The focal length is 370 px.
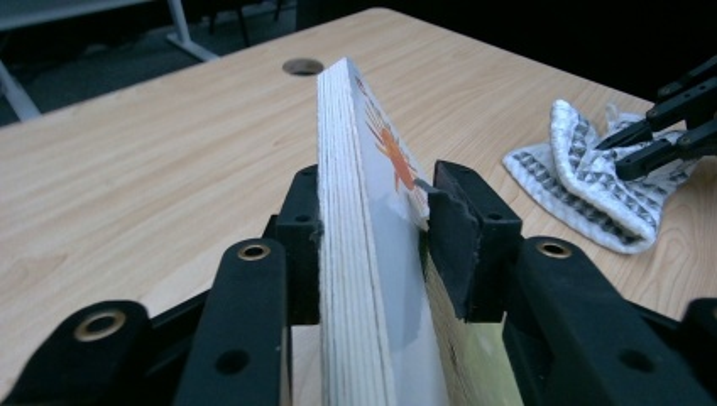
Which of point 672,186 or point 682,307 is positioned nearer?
point 682,307

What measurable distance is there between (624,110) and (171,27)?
215.8 centimetres

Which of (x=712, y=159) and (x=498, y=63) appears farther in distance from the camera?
(x=498, y=63)

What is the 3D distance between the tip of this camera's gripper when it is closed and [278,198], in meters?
0.18

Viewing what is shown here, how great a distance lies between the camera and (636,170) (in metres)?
0.28

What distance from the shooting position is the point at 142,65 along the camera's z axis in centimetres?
166.8

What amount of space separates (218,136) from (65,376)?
12.11 inches

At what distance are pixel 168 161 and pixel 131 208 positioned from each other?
5.5 centimetres

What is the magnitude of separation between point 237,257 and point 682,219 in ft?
1.21

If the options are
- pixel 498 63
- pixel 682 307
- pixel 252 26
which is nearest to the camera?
pixel 682 307

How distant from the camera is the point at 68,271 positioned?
0.22 meters

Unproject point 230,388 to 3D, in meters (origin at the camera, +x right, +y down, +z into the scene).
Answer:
(-0.015, 0.023, 0.045)

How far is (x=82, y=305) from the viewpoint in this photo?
0.21 m

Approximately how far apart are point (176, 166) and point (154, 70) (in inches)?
64.88

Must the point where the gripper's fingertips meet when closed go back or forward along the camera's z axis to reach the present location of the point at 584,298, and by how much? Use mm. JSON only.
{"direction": "back", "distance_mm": 52}

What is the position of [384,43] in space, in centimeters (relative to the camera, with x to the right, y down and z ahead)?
(3.8, -21.9, 50.3)

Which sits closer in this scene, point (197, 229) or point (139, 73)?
point (197, 229)

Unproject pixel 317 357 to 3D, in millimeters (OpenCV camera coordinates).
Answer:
(-22, 85, 199)

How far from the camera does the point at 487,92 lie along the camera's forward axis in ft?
1.40

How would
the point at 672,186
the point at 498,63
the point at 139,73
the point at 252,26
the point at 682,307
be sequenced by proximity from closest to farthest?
1. the point at 682,307
2. the point at 672,186
3. the point at 498,63
4. the point at 139,73
5. the point at 252,26

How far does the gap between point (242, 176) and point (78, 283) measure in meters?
0.13

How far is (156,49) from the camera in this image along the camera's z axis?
178.7 centimetres

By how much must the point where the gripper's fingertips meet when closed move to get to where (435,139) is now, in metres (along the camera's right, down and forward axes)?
(0.064, -0.067, 0.238)

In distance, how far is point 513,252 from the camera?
80mm

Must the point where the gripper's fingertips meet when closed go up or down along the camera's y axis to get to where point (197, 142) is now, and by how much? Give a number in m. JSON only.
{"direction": "up", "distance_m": 0.059}

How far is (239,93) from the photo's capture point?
1.258 ft

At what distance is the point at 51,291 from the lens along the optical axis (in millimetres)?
214
